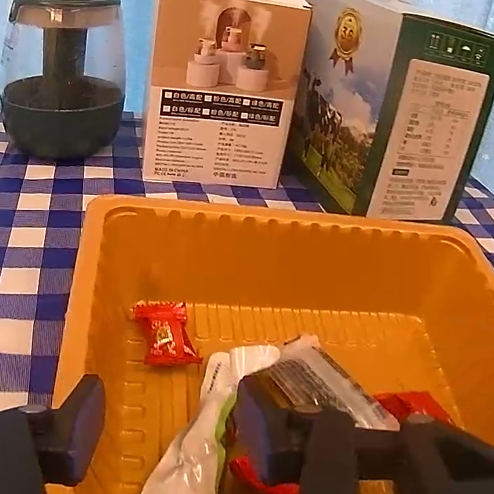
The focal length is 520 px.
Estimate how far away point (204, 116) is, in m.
0.45
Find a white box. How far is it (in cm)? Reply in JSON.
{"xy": [222, 77], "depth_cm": 43.1}
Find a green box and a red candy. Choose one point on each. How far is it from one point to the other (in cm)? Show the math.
Green box: pixel (395, 98), depth ≈ 36.9 cm
Red candy: pixel (162, 334), depth ≈ 29.8 cm
Offset in the image plane ≈ 25.0 cm
Depth offset = 36.9 − 29.8 = 7.1 cm
Total distance = √(offset in the image plane² + depth offset²) = √(25.0² + 7.1²) = 26.0 cm
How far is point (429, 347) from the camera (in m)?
0.34
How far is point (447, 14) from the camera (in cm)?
58.5
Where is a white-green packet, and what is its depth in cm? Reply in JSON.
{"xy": [194, 438], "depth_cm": 24.0}
